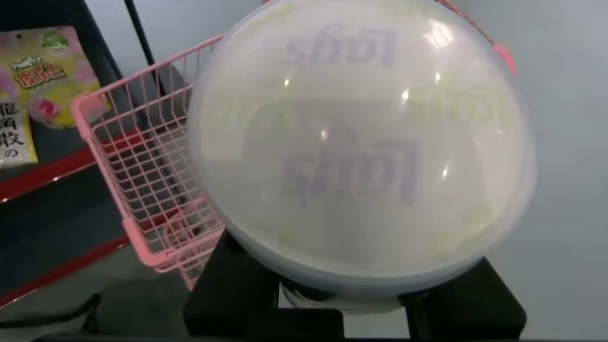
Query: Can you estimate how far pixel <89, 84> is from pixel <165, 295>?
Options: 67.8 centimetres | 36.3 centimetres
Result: 67.8 centimetres
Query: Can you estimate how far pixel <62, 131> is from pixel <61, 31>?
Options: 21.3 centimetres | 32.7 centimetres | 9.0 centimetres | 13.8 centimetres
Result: 21.3 centimetres
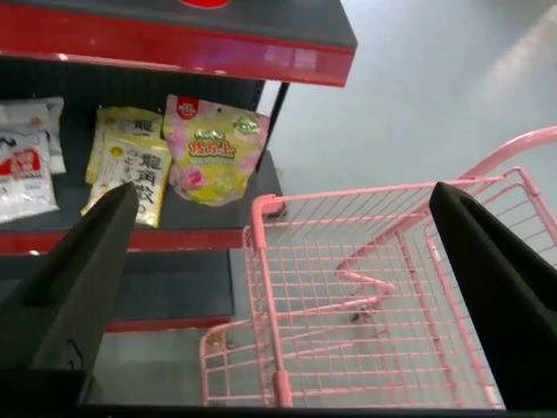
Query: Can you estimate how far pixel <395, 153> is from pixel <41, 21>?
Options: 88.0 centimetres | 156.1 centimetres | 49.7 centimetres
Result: 156.1 centimetres
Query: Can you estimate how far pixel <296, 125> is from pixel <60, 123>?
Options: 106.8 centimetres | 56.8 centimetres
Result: 106.8 centimetres
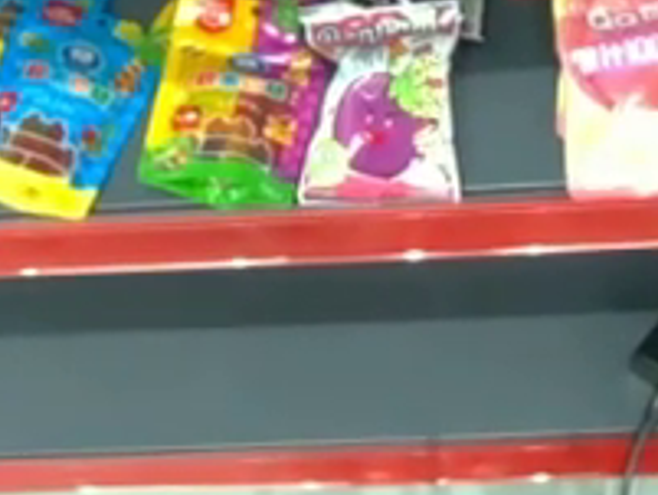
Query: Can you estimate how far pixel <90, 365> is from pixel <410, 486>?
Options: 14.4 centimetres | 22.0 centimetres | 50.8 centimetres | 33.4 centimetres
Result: 33.4 centimetres
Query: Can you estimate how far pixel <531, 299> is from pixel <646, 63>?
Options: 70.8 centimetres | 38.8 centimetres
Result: 38.8 centimetres
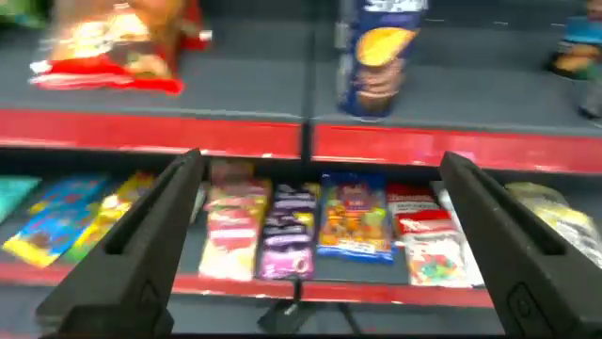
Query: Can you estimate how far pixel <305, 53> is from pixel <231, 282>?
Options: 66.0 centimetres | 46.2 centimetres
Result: 46.2 centimetres
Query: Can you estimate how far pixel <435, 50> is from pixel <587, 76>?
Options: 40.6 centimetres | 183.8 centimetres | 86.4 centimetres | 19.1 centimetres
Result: 19.1 centimetres
